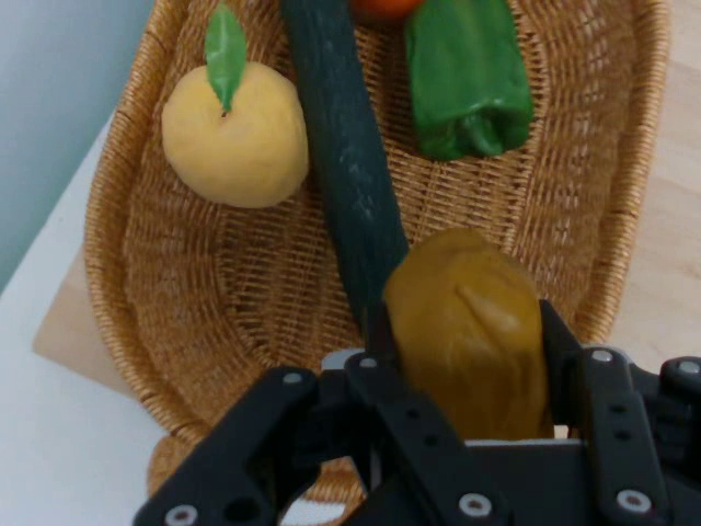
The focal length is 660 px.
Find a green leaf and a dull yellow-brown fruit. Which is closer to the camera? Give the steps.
Green leaf: pixel (226, 55), depth ~ 34.1 cm
Dull yellow-brown fruit: pixel (469, 333), depth ~ 16.6 cm
Compare the depths: 16.6 < 34.1
Answer: dull yellow-brown fruit
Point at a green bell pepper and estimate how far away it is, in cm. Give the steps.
Position in the image: (467, 71)
Edges: (410, 83), (525, 72)
Apparent span = sqrt((525 - 410)**2 + (83 - 72)**2) = 116 px
Actual span ~ 5.9 cm
Distance from the camera = focal length * actual span / apparent span = 660 * 5.9 / 116 = 33.6 cm
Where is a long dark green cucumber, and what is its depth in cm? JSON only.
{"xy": [346, 153], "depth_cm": 33.8}
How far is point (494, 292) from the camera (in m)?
0.173
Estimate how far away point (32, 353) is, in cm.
39.8
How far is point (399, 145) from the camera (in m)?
0.406
